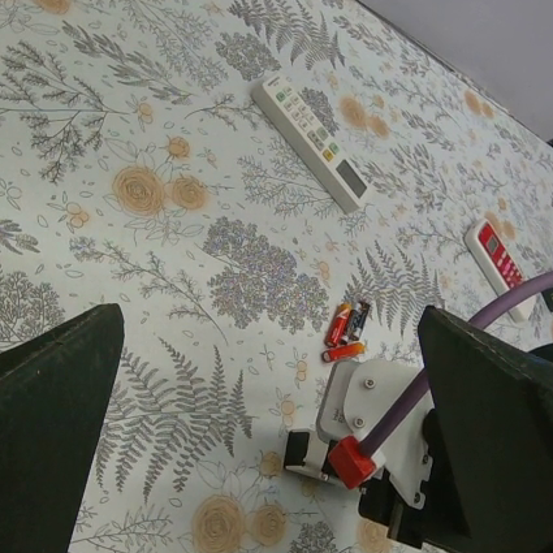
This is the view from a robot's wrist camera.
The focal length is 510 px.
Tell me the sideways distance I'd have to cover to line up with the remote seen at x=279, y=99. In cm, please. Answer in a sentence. The left/right gap between the gripper fingers and the remote seen at x=279, y=99 measures 0.2 cm to the right.
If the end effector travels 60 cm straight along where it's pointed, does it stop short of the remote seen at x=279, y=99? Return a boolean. false
